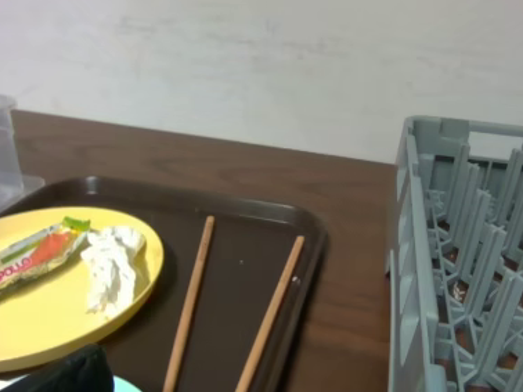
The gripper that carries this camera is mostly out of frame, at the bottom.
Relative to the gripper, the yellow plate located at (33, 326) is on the left.
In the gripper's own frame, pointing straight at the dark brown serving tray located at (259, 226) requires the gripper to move down.
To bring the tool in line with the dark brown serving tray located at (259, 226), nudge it left.
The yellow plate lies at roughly 12.2 in from the camera.
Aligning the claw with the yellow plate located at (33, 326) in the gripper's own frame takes 8.0 in left and 5.0 in down.
